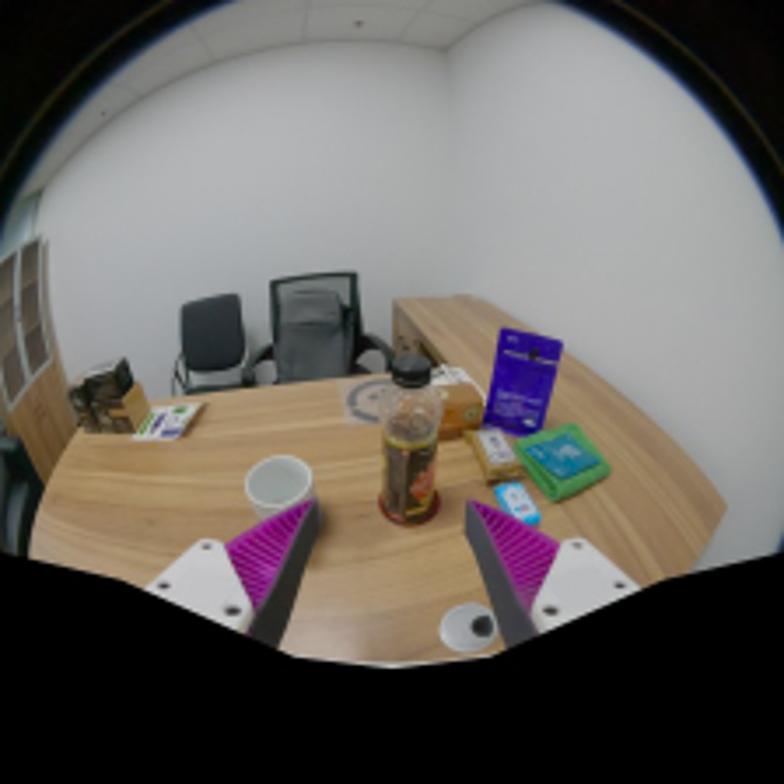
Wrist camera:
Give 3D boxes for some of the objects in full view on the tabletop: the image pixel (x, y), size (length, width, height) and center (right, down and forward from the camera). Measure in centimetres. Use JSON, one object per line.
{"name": "clear bottle", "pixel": [411, 411], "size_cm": [7.2, 3.8, 23.1], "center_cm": [2.3, 8.2, 34.9]}

